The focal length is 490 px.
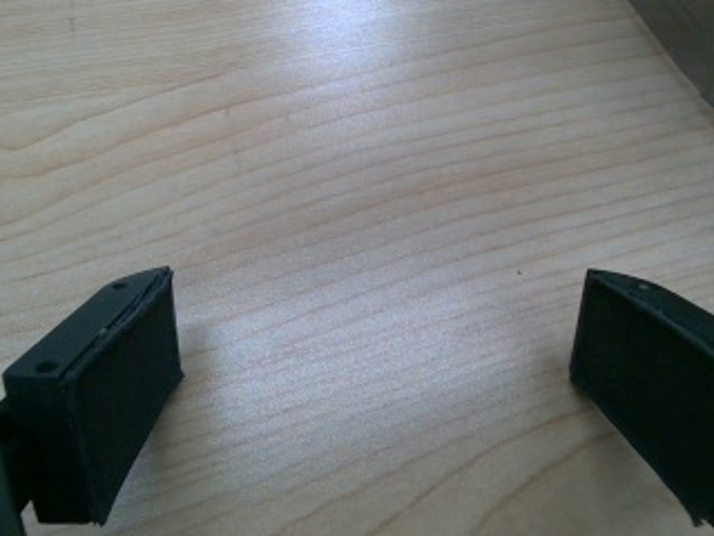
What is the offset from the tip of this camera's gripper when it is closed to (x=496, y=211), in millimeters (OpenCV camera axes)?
(31, -22, 8)

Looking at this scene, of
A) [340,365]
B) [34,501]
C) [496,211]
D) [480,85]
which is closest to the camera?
[34,501]

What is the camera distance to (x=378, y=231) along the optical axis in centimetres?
11.7

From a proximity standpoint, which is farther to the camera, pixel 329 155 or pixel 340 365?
pixel 329 155

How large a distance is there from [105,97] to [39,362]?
101 mm

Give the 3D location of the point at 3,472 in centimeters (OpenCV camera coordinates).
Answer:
(-3.8, 2.2, 5.0)

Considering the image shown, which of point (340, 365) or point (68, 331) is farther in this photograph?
point (340, 365)

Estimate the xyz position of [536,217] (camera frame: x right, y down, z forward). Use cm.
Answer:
(4.4, -1.2, 12.1)

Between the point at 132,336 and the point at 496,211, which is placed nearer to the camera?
the point at 132,336

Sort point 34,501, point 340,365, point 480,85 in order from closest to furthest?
point 34,501
point 340,365
point 480,85

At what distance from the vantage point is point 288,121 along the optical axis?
0.132 meters

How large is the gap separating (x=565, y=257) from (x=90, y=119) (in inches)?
5.09

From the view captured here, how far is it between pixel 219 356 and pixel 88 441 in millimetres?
41

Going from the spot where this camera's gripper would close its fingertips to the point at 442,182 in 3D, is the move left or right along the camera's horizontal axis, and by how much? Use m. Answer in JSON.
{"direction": "right", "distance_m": 0.018}

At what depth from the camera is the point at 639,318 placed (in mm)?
77

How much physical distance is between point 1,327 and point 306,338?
6.7cm

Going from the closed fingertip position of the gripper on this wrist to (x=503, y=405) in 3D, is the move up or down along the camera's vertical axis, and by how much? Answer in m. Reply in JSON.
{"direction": "down", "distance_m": 0.020}

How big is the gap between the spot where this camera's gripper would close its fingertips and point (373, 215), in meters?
0.021

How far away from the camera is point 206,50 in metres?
0.144

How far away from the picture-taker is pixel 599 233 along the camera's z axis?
0.120m

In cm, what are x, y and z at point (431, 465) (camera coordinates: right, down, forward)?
(1.4, 3.8, 9.3)

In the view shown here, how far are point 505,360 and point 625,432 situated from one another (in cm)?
2.8

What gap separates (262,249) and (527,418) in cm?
6.8

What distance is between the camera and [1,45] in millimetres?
142

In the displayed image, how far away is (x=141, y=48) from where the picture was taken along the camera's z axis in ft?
0.471

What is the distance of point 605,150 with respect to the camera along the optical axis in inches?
5.22

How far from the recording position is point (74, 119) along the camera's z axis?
129 mm
